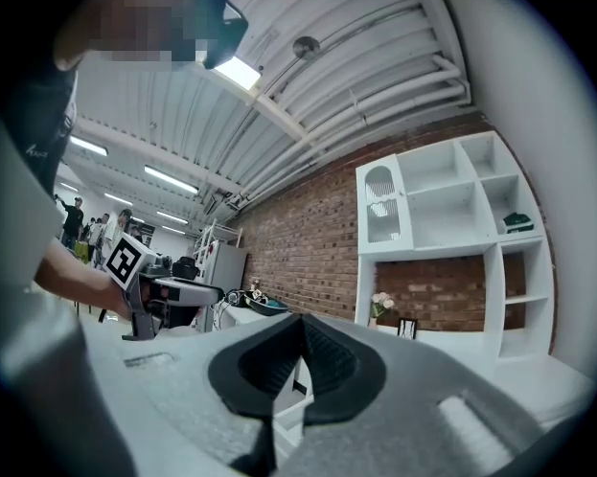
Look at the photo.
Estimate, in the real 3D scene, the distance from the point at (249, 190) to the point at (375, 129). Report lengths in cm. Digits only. 227.3
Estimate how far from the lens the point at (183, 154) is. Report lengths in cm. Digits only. 227.8
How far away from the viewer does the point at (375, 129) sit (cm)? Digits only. 123.1
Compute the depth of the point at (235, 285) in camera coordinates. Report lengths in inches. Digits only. 93.9
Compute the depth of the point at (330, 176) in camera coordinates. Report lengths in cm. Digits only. 176.0
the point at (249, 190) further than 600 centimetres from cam No.
